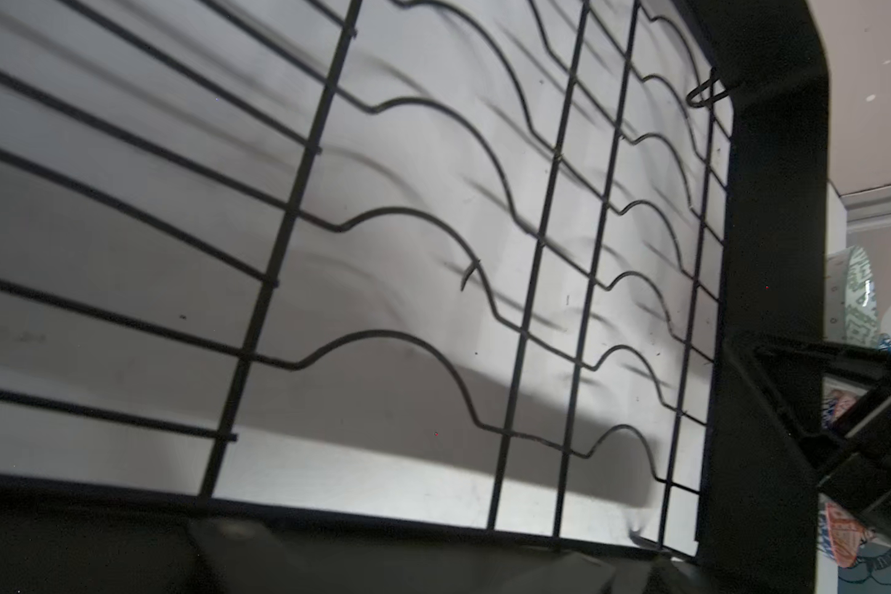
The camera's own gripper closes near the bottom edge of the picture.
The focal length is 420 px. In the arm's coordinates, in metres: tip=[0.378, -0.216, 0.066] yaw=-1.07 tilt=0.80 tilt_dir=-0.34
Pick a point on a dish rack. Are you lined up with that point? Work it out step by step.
Dish rack: at (132, 179)
Where the gripper would land, going straight down: (339, 508)
Error right in the image ≈ -0.055 m
Error up in the image ≈ 0.088 m
Image right, in the arm's axes = (cos(yaw), sin(yaw)) = (cos(-1.07), sin(-1.07)) = (0.480, -0.877)
Image up, in the arm's axes = (-sin(yaw), cos(yaw)) = (0.877, 0.480)
Move = error right × image right + error up × image up = -0.055 × (0.480, -0.877) + 0.088 × (0.877, 0.480) = (0.051, 0.090) m
Target = tip + move = (0.378, -0.216) + (0.051, 0.090) = (0.429, -0.126) m
Length of the move = √(0.051² + 0.090²) = 0.103 m
Lined up (within 0.02 m)? 0.103 ≥ 0.02, so no
